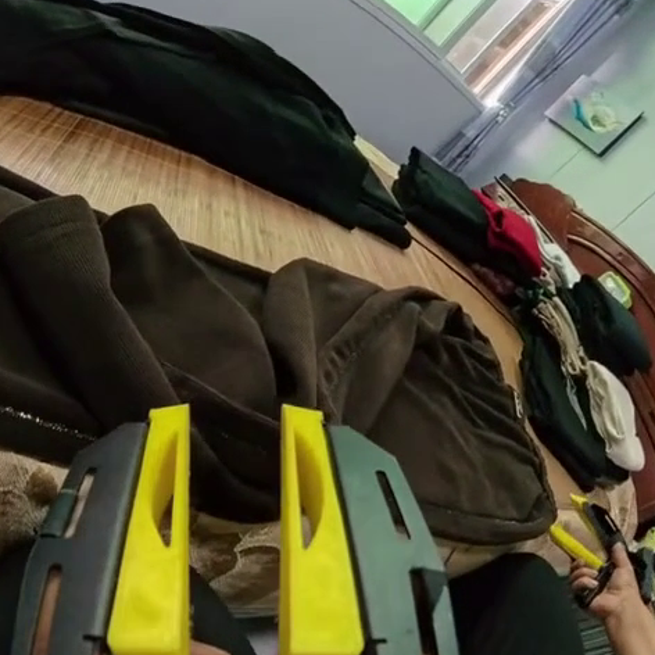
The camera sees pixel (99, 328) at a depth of twenty-two centimetres.
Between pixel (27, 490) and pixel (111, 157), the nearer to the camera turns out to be pixel (27, 490).
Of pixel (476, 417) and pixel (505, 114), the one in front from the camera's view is pixel (476, 417).
